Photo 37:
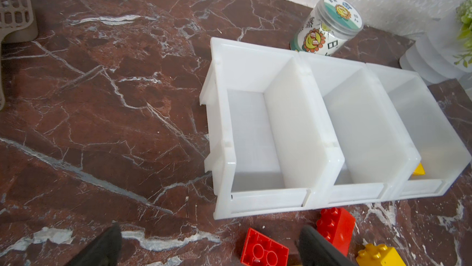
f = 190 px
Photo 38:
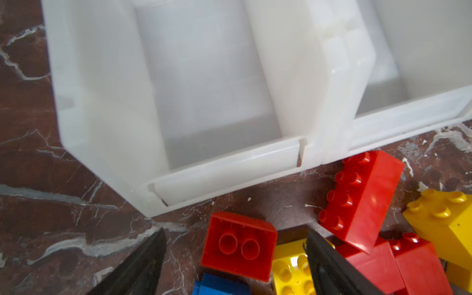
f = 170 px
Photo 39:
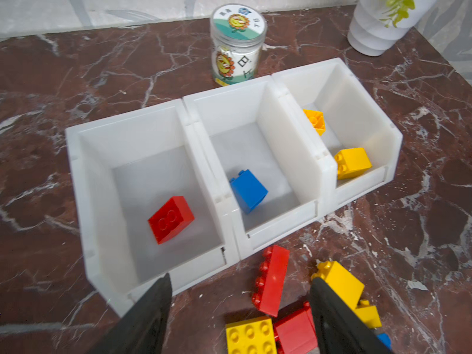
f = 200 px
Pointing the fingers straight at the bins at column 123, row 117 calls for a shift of 12.2 cm left and 4.3 cm up.
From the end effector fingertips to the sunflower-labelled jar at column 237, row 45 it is 29.2 cm.
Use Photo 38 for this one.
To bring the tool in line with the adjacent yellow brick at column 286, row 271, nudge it right.
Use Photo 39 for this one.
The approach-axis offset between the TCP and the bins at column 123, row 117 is 15.8 cm.
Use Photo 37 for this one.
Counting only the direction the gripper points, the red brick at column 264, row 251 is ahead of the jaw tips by 6.2 cm.
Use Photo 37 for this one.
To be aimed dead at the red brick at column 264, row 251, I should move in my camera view down.
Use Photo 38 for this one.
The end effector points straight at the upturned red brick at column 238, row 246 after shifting 0.4 cm right and 2.9 cm down.
